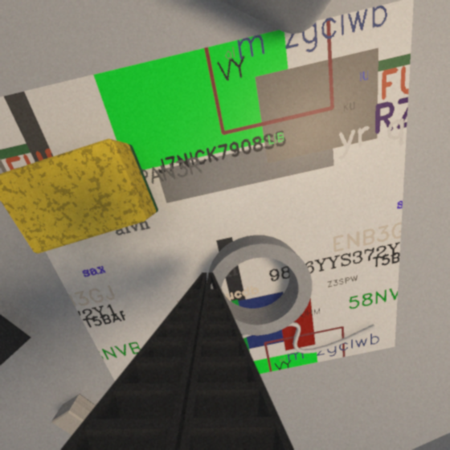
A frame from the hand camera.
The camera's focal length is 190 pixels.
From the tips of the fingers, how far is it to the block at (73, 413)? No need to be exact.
28 centimetres in a straight line.

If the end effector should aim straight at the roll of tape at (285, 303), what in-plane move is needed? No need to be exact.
8 centimetres right and 7 centimetres down should do it.

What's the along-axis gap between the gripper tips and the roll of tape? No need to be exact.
It's 6 centimetres.

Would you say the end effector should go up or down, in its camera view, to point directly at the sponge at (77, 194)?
Up, in its own frame.

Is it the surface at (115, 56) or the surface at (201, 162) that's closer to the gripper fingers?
It's the surface at (201, 162).

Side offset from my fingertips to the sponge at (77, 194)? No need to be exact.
About 10 centimetres left, I think.

